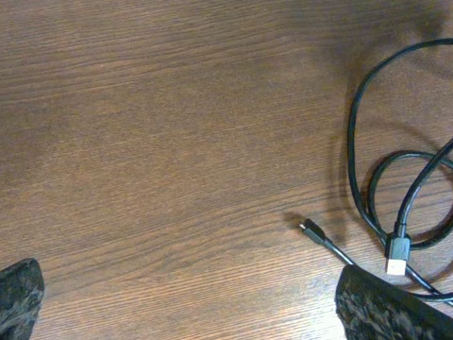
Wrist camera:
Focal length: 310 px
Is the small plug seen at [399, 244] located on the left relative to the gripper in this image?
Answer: No.
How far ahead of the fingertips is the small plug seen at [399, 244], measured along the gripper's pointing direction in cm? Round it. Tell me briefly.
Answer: 13 cm in the pointing direction.
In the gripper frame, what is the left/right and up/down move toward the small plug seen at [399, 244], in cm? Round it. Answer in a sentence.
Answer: Go 17 cm to the right and 9 cm down.
